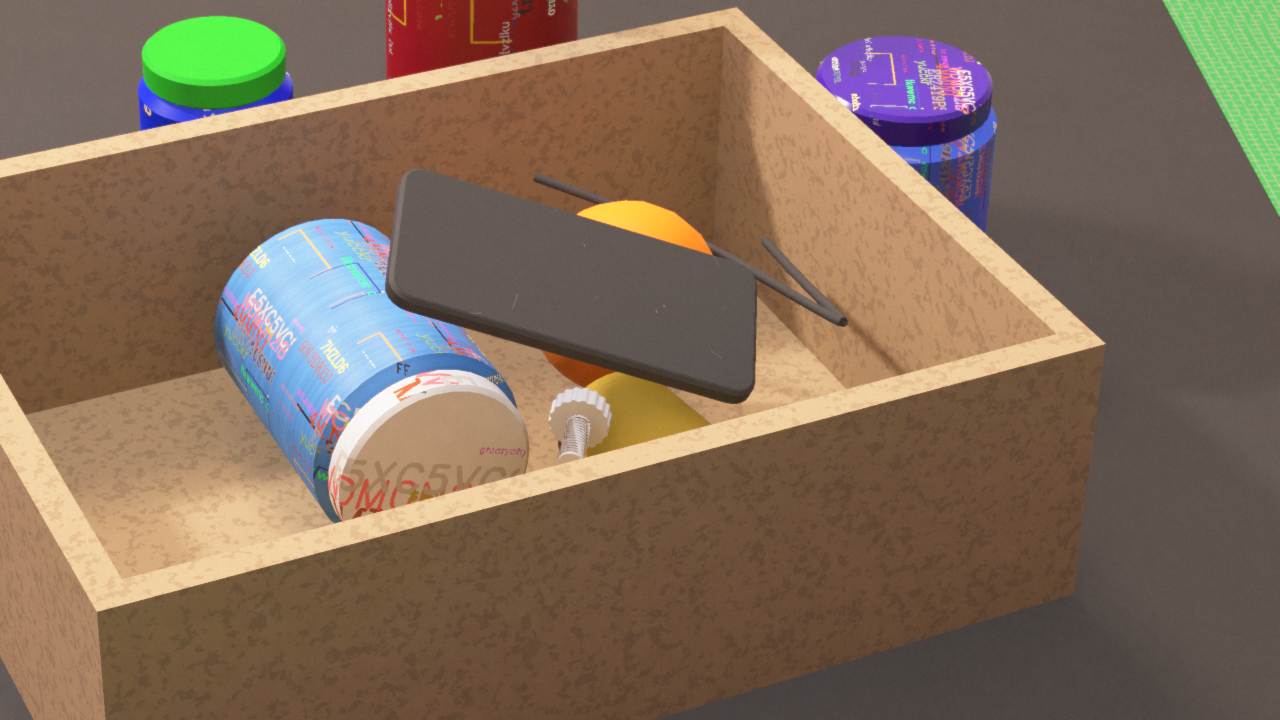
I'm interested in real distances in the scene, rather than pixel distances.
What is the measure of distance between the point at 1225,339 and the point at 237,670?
1.768 feet

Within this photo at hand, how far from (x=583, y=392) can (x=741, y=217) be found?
0.23m

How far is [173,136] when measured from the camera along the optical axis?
1355 mm

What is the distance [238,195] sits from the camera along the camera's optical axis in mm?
1380

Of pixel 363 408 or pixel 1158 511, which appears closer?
pixel 363 408

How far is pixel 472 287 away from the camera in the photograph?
1.26m

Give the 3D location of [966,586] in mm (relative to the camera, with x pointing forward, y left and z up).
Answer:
(1279, -128, -89)

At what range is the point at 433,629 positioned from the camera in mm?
1163

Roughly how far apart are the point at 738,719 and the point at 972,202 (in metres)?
0.30

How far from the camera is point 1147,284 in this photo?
1.51 metres

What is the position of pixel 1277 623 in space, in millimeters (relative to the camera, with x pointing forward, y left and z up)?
(1299, -253, -105)

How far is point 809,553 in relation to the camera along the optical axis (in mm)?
1230

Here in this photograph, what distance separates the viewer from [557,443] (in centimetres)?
138.2

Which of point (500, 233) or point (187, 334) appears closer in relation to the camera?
point (500, 233)

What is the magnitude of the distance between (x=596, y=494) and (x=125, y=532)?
249 millimetres

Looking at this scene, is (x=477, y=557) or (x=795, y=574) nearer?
(x=477, y=557)

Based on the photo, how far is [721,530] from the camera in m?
1.20
